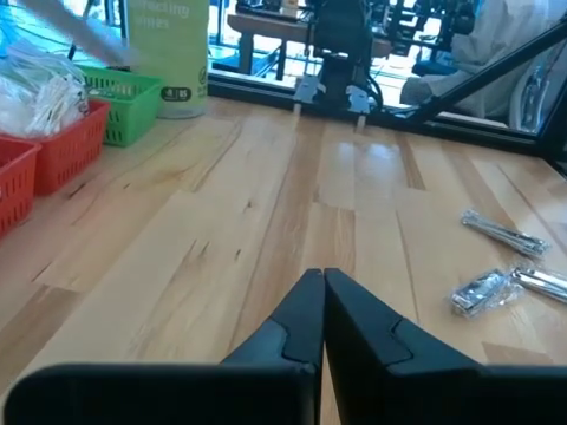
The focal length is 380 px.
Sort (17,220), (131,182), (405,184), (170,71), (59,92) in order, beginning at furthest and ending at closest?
(170,71) → (405,184) → (131,182) → (59,92) → (17,220)

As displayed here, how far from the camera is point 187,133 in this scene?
0.496 metres

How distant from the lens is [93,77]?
49.5 centimetres

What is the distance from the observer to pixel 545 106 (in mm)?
613

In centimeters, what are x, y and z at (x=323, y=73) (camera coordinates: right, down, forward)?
(6.4, -22.4, 61.8)

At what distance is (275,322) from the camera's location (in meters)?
0.071

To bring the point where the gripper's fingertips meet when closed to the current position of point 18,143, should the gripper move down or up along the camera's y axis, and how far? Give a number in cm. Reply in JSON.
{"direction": "up", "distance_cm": 7.2}

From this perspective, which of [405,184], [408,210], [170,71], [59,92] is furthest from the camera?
[170,71]

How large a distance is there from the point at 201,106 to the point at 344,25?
0.789 feet

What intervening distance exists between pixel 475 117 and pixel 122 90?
1.864ft

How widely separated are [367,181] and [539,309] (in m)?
0.220

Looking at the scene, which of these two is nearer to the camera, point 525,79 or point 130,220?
point 130,220

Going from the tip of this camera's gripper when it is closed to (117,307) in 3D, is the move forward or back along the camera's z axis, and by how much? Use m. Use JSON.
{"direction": "forward", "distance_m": 0.134}

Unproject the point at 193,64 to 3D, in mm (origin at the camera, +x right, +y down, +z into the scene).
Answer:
(-119, -196, 510)

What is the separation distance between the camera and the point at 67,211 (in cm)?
32.2

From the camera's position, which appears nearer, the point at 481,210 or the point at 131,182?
the point at 131,182

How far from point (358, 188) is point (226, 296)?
0.227m

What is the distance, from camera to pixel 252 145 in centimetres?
49.6

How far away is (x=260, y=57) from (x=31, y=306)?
2599 millimetres

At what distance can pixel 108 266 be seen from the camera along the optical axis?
274 mm

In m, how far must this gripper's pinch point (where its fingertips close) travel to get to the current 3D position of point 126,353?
0.159

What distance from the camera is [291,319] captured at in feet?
0.238

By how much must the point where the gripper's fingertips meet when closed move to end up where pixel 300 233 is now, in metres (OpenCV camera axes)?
(0.003, -0.002, 0.232)

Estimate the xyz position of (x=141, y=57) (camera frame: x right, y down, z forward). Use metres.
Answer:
(-0.183, -0.200, 0.495)

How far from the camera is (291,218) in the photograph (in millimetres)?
358

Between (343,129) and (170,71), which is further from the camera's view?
(343,129)

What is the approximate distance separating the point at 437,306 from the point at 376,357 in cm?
24.9
